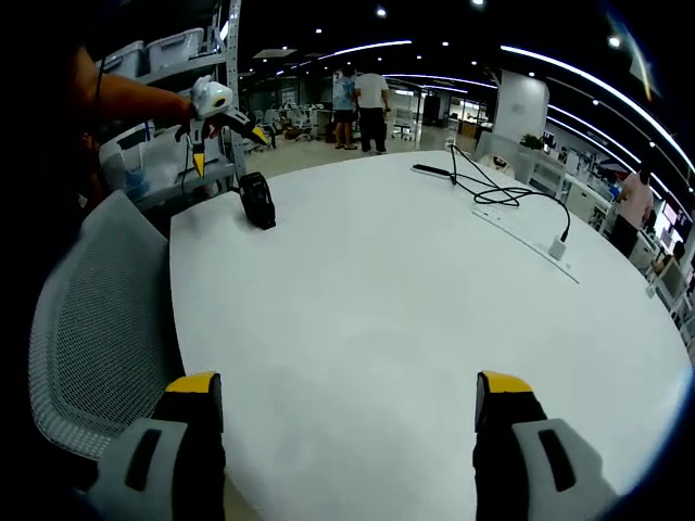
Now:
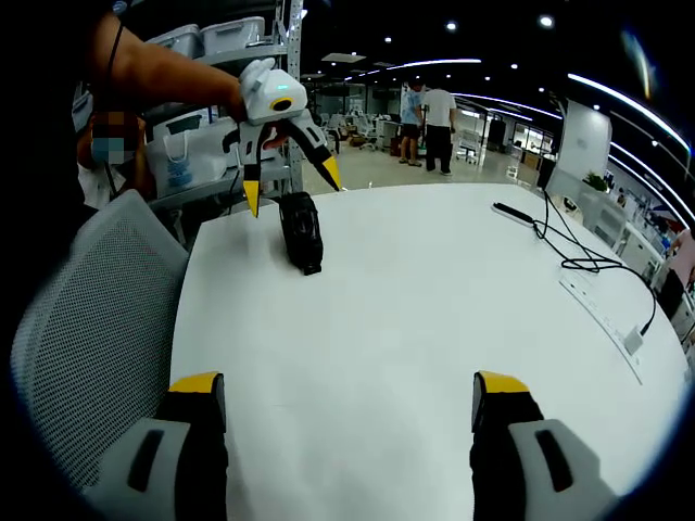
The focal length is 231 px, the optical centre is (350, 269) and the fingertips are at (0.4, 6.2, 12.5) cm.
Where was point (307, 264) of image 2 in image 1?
[265, 222]
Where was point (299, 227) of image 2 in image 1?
[256, 194]
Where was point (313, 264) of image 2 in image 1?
[270, 220]
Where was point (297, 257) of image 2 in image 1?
[256, 219]
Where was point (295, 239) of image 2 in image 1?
[254, 205]
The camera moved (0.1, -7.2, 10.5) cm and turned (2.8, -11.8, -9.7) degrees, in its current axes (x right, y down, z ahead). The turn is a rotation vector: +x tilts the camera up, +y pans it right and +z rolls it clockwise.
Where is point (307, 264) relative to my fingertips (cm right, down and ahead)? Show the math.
In image 1: (265, 222)
Lens distortion: too large to triangulate
Estimated depth: about 29.5 cm
Right of the camera = (x - centre x) * depth / focal length = (307 - 350) * 29.5 / 231 = -5.5 cm
Down from the camera = (y - centre y) * depth / focal length = (264 - 269) * 29.5 / 231 = -0.6 cm
Offset = (right, down, depth) - fingertips = (-5.5, -0.6, 29.5) - (0.4, 6.2, 12.5) = (-5.9, -6.8, 17.0) cm
If I closed now, would that point be between the fingertips? no
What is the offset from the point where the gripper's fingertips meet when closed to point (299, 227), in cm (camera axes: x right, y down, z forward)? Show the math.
In image 1: (256, 194)
Lens distortion: too large to triangulate
Estimated depth: about 28.3 cm
Right of the camera: about -6.4 cm
Down from the camera: about -5.3 cm
Offset = (right, down, depth) - fingertips = (-6.4, -5.3, 28.3) - (0.4, 6.2, 12.5) = (-6.8, -11.5, 15.8) cm
If I closed now, would that point be between the fingertips? no
